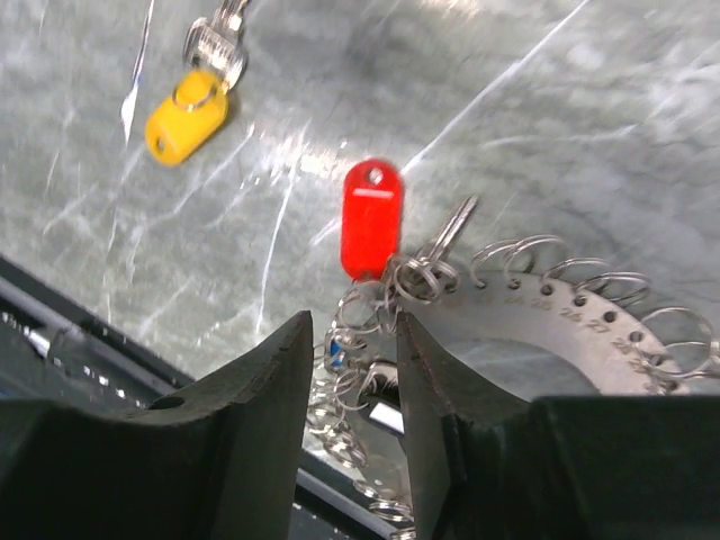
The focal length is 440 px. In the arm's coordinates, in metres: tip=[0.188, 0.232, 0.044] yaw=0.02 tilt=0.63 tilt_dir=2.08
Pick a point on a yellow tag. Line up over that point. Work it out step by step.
Yellow tag: pixel (191, 115)
Spot straight below the gripper: (381, 289)
Error right in the image ≈ -0.076 m
Error up in the image ≈ 0.067 m
Image right, in the arm's axes = (cos(yaw), sin(yaw)) = (cos(0.02), sin(0.02)) = (1.000, 0.020)
Image up, in the arm's axes = (-sin(yaw), cos(yaw)) = (-0.020, 1.000)
Move = error right · image right + error up · image up = -0.076 · (1.000, 0.020) + 0.067 · (-0.020, 1.000) = (-0.077, 0.065) m
Target = tip + move = (0.188, 0.232) + (-0.077, 0.065) = (0.111, 0.297) m
Length of the move = √((-0.077)² + 0.065²) = 0.101 m
Already lined up (within 0.02 m)? 0.101 ≥ 0.02, so no
